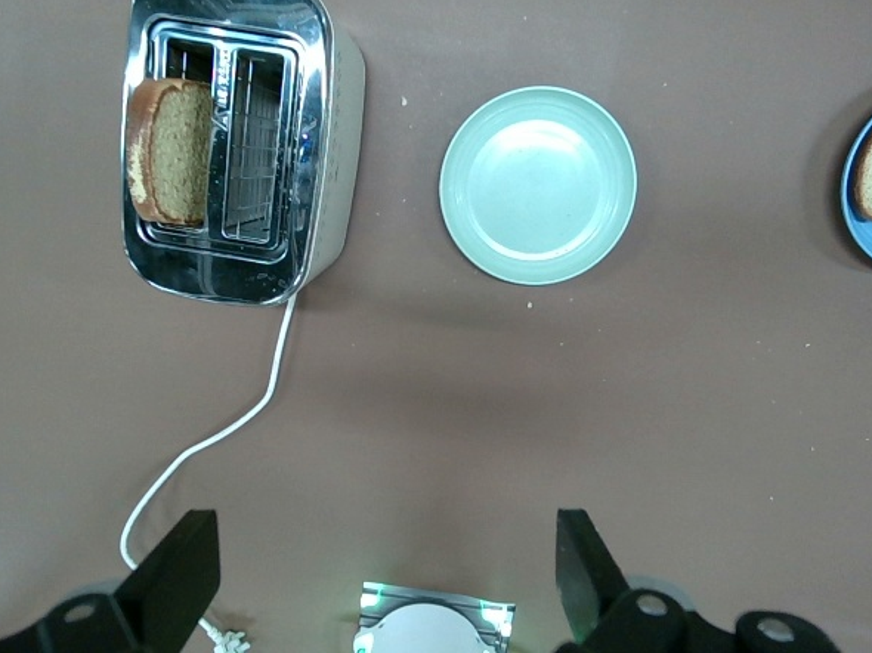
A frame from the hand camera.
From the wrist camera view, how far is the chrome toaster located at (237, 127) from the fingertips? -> Roughly 0.359 meters
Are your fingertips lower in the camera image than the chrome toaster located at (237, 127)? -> Yes
